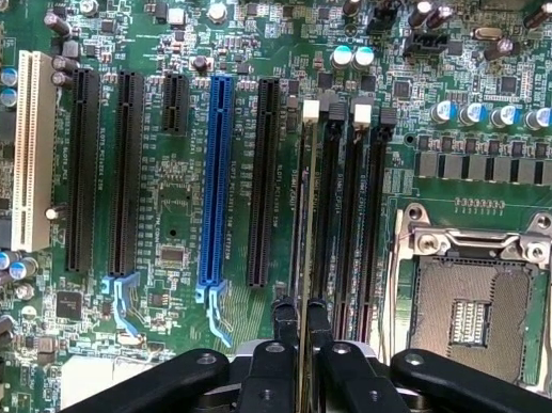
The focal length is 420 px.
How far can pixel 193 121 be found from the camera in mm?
188

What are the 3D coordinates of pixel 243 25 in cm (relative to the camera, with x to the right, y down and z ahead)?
(-1.4, -8.1, 18.5)

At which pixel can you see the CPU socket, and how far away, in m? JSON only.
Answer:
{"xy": [468, 308], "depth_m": 0.189}

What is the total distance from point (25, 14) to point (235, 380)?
186 millimetres

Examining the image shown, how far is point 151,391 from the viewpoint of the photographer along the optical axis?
87 millimetres

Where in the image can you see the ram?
(301, 224)

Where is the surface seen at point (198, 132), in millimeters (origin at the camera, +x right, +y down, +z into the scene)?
(-35, -33, 188)

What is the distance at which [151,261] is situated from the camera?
0.193m

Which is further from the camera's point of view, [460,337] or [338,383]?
[460,337]

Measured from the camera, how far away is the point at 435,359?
0.105m

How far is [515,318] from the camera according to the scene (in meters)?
0.189

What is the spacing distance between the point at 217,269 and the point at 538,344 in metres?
0.147

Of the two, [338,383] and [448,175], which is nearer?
[338,383]

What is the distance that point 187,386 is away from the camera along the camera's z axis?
92mm

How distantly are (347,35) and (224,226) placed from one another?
0.101 meters

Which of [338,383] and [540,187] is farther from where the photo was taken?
[540,187]

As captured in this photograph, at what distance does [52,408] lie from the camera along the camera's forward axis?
7.82 inches

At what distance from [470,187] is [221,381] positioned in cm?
14.1

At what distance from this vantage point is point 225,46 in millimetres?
185
